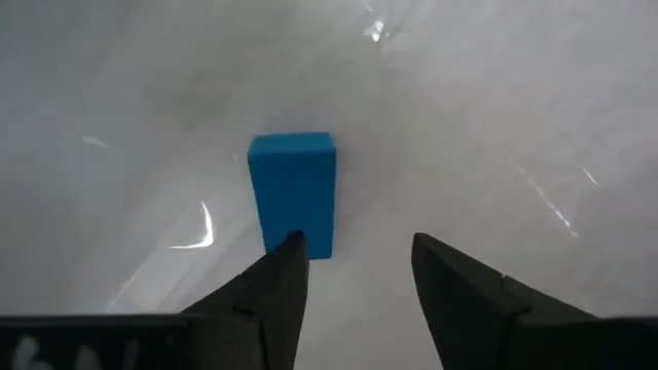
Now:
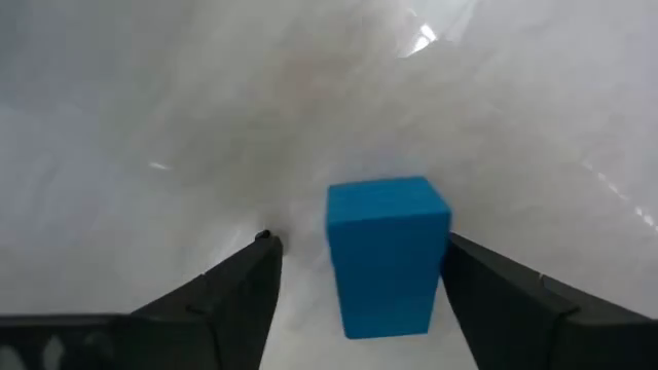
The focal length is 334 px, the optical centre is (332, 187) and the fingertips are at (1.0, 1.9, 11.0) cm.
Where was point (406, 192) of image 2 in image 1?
[310, 140]
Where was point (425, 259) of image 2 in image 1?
[322, 184]
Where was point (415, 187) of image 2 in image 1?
[319, 137]
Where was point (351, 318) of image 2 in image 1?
[268, 230]
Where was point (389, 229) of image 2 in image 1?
[297, 164]
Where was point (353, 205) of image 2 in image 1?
[270, 145]
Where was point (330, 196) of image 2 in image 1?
[253, 142]
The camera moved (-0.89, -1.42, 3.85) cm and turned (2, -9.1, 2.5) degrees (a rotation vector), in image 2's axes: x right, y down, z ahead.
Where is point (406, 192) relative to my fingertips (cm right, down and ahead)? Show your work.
Match in image 1: (310, 140)
Lens distortion: small
Corrected for the turn = (310, 140) rotated by (-2, 9.1, -2.5) degrees = (361, 152)
Parallax in x = 361 - 406 = -45 px
Pixels from centre = 361 - 332 = 29 px
Depth = (focal length * move right - pixels from centre * move ahead) / parallax = (334 * (-0.89) - 29 * 3.85) / (-45) = (-297.26 - 111.65) / (-45) = -408.91 / (-45) = 9.1 cm
Right of the camera = (x - centre x) * depth / focal length = (406 - 332) * 9.1 / 334 = 2.0 cm
Down from the camera = (y - centre y) * depth / focal length = (192 - 187) * 9.1 / 334 = 0.1 cm
Offset = (right, down, depth) - fingertips = (2.0, 0.1, 9.1) - (1.0, 1.9, 11.0) = (1.0, -1.8, -1.9) cm
Would the fingertips close on that exact spot? no
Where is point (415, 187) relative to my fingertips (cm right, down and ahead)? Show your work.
Match in image 1: (319, 137)
Lens distortion: small
Corrected for the turn = (319, 137) rotated by (-2, 9.1, -2.5) degrees = (370, 148)
Parallax in x = 370 - 415 = -45 px
Pixels from centre = 370 - 332 = 38 px
Depth = (focal length * move right - pixels from centre * move ahead) / parallax = (334 * (-0.89) - 38 * 3.85) / (-45) = (-297.26 - 146.3) / (-45) = -443.56 / (-45) = 9.9 cm
Right of the camera = (x - centre x) * depth / focal length = (415 - 332) * 9.9 / 334 = 2.5 cm
Down from the camera = (y - centre y) * depth / focal length = (187 - 187) * 9.9 / 334 = 0.0 cm
Offset = (right, down, depth) - fingertips = (2.5, 0.0, 9.9) - (1.0, 1.9, 11.0) = (1.5, -1.9, -1.1) cm
Would the fingertips close on that exact spot? no
